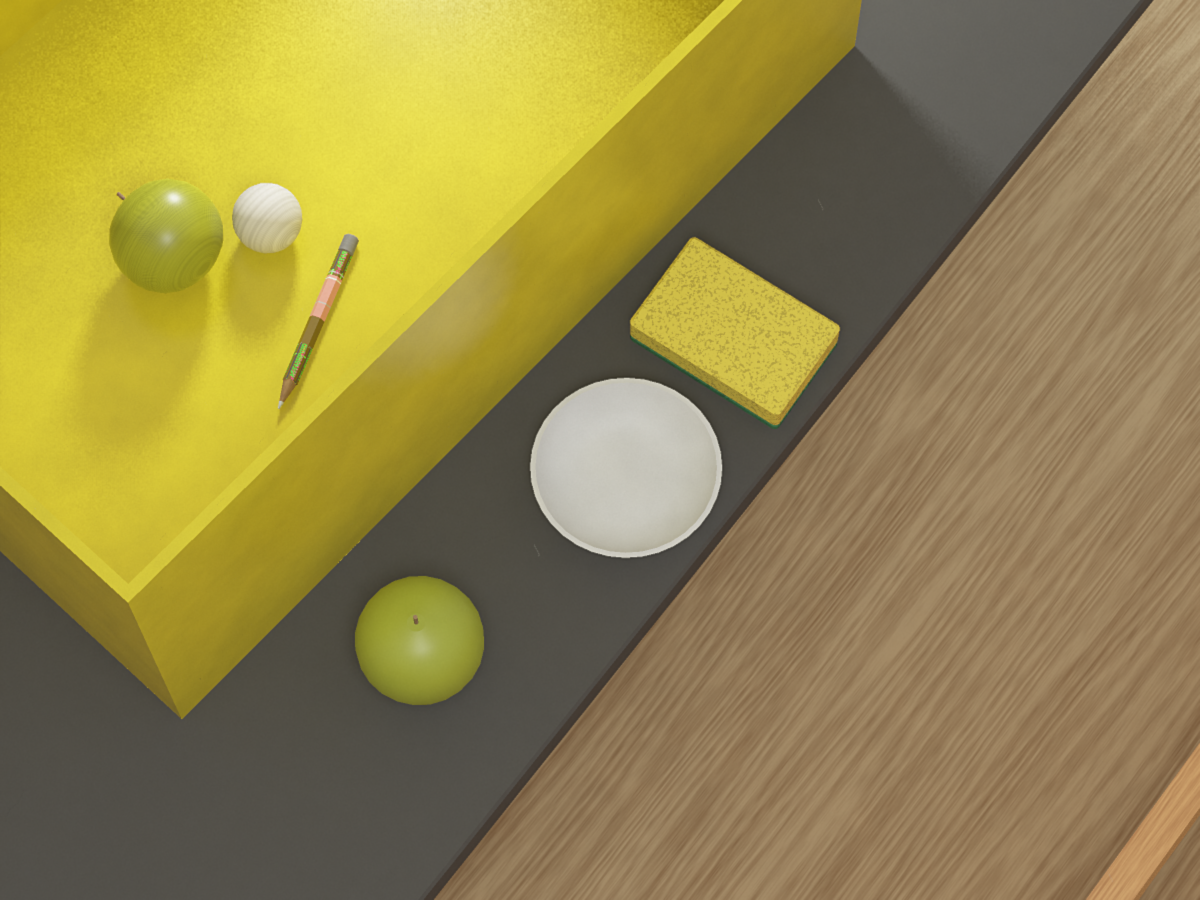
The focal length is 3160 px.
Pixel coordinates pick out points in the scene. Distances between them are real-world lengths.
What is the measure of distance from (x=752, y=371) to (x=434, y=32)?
0.313m

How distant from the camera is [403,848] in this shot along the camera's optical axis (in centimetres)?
181.8

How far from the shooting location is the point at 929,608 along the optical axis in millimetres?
2664

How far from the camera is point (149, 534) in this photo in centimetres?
188.3

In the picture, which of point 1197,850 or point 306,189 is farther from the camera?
point 1197,850

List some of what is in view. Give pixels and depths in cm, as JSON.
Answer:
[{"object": "pencil", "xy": [318, 315], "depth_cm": 192.3}, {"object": "ball", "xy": [267, 218], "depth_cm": 191.1}]

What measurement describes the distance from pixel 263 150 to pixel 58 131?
13.0 cm

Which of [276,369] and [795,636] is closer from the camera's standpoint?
[276,369]

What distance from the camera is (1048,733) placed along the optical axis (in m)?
2.625

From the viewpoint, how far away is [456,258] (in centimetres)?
194.6

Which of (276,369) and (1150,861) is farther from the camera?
(276,369)

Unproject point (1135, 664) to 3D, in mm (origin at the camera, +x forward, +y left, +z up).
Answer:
(2646, -449, -180)

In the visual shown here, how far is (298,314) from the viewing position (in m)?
1.933

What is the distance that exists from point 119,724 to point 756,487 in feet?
1.326

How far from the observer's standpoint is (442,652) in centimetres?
179.3

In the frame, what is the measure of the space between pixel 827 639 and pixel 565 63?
0.803 meters

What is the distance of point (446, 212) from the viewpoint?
195.7 centimetres

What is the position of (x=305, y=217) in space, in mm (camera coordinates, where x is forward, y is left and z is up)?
(1956, 182, 144)
